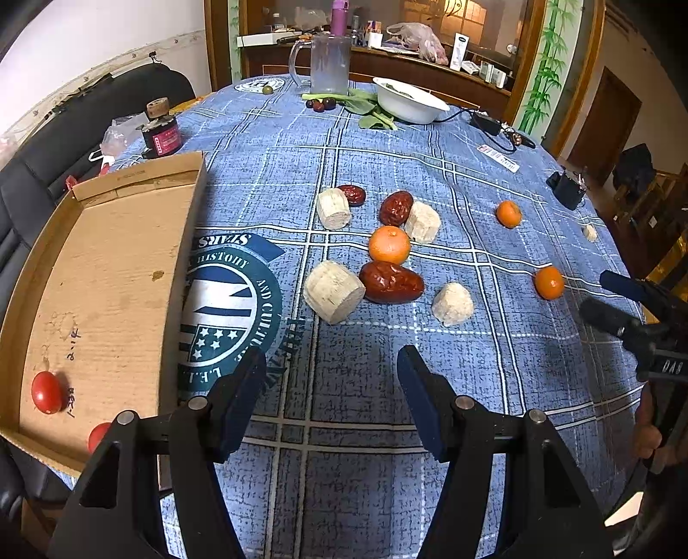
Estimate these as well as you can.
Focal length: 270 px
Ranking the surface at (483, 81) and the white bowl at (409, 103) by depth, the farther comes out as the surface at (483, 81).
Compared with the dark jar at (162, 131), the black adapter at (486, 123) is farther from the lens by 16.9 centimeters.
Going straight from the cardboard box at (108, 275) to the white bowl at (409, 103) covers 47.2 centimeters.
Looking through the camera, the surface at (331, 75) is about 40.2 centimeters away.
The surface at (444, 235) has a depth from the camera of 23.8 centimeters.
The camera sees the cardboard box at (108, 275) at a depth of 17.3 centimeters.
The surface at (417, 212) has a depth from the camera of 22.0 centimeters.
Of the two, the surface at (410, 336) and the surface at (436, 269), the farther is the surface at (436, 269).
